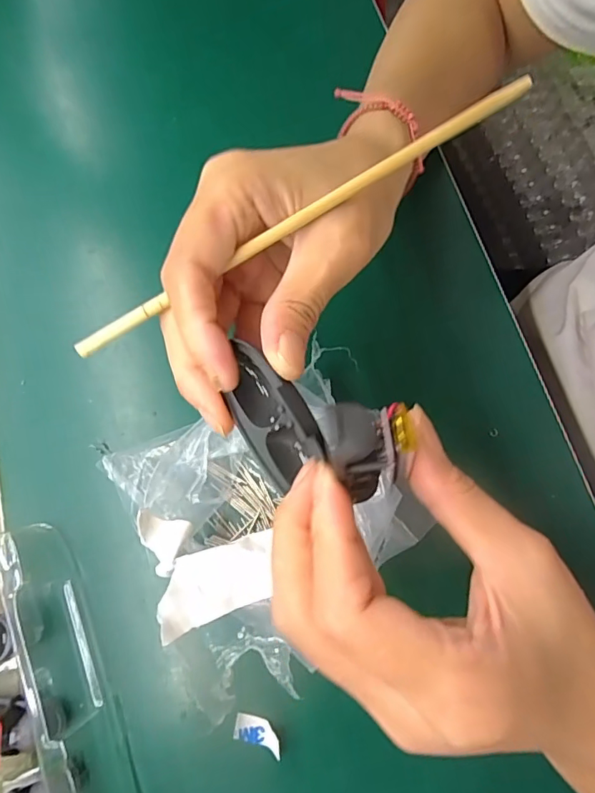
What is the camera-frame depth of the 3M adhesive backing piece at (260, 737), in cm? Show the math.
Edge pixels: (238, 713), (280, 760)
Physical span across the line of sight: about 2.9 cm
Apparent span = sqrt((280 - 238)^2 + (760 - 713)^2) = 63 px
Focal length: about 490 px
Distance from the camera = focal length * physical span / apparent span = 490 * 2.9 / 63 = 22.6 cm
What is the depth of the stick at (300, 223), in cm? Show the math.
Edge pixels: (77, 355), (531, 81)
Physical span across the line of sight: about 19.5 cm
Apparent span = sqrt((531 - 77)^2 + (355 - 81)^2) = 530 px
Distance from the camera = focal length * physical span / apparent span = 490 * 19.5 / 530 = 18.0 cm
